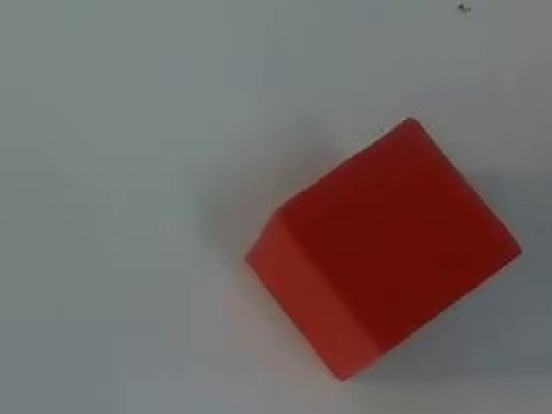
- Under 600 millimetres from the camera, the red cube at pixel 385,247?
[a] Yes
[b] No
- [a] Yes
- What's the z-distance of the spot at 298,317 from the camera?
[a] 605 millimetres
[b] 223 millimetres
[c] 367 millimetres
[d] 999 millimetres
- [c] 367 millimetres
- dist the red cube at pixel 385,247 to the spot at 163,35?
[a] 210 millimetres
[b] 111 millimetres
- [b] 111 millimetres
